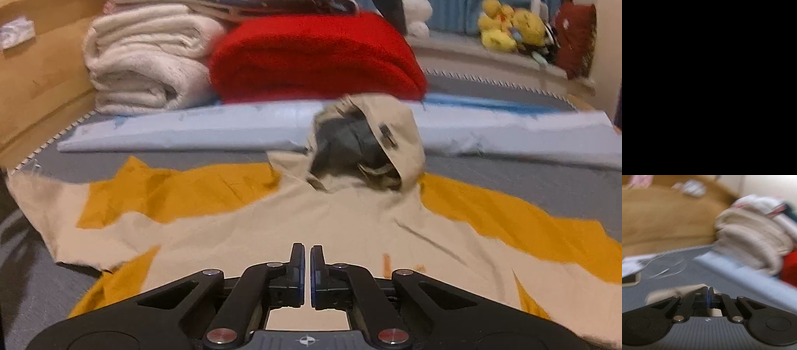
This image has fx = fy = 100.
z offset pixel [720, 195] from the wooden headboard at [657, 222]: 27.8 cm.
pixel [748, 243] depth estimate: 64.7 cm.
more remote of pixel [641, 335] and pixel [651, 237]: Pixel [651, 237].
